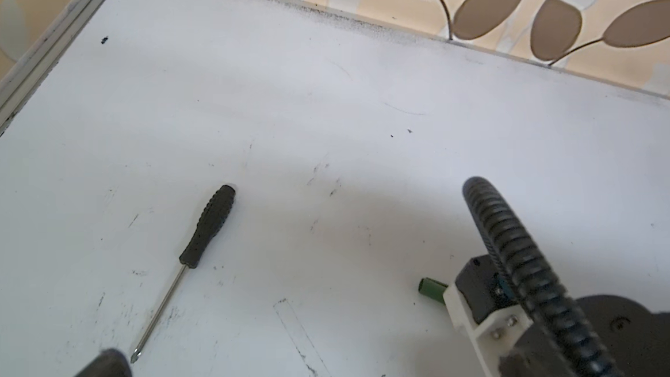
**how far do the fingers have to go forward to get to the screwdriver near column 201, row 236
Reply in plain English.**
Along the gripper's pointing direction, the screwdriver near column 201, row 236 lies ahead of the fingertips by 20.1 centimetres.

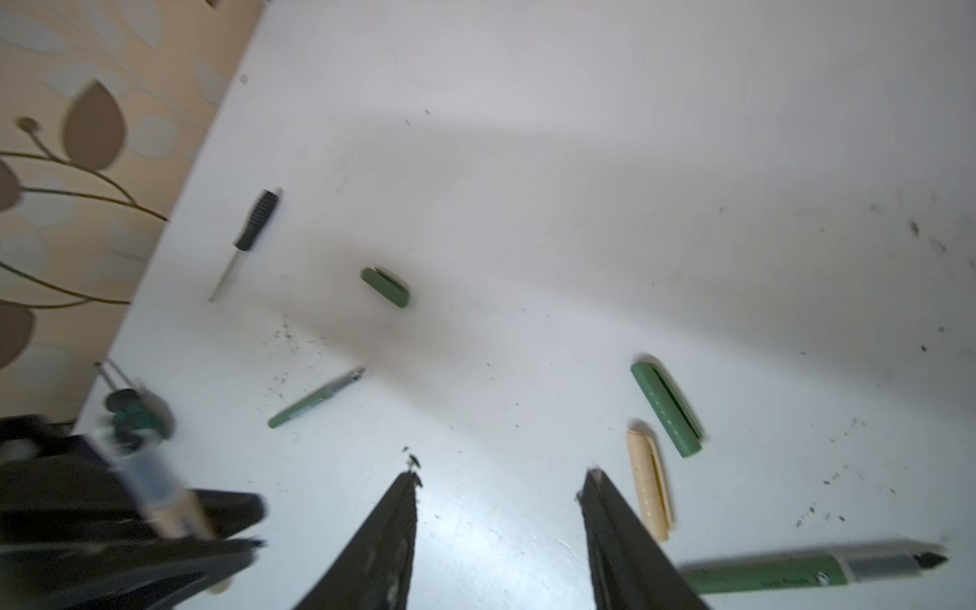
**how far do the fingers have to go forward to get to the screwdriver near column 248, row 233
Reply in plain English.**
Along the gripper's pointing direction, the screwdriver near column 248, row 233 lies ahead of the fingertips by 33.6 centimetres.

